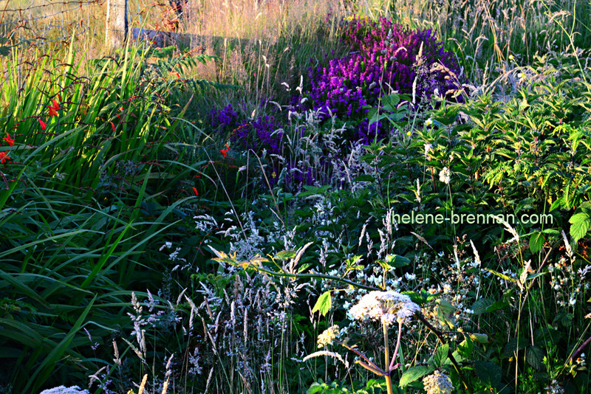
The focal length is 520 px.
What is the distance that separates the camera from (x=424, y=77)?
486 centimetres

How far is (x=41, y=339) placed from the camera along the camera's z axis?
1979 mm

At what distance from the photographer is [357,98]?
457cm

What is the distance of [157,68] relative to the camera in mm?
4043

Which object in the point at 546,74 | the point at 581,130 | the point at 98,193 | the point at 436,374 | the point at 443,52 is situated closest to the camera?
the point at 436,374

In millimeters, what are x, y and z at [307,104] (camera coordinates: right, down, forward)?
(116, -885, 4938)

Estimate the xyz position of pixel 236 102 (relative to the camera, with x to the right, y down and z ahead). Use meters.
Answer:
(-0.54, -0.86, 4.74)

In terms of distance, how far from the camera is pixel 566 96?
3.05m

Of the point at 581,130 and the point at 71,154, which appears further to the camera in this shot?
the point at 71,154

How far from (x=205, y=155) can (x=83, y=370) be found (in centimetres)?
182

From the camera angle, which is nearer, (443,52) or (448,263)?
(448,263)

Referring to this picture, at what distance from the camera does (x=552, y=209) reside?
98.6 inches

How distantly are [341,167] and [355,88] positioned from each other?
45.2 inches

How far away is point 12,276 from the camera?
2.10m

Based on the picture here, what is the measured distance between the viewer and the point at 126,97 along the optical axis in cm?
348

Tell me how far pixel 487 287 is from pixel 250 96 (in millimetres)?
3207

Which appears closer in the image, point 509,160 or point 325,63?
point 509,160

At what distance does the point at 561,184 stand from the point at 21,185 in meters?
2.67

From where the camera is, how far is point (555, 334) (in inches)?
76.4

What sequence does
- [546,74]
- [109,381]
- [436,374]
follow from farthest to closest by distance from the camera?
1. [546,74]
2. [109,381]
3. [436,374]

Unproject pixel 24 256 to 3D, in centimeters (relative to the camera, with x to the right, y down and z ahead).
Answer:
(-121, 27, 232)

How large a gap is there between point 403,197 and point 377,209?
159mm

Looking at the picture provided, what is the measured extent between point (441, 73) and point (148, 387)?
3909mm
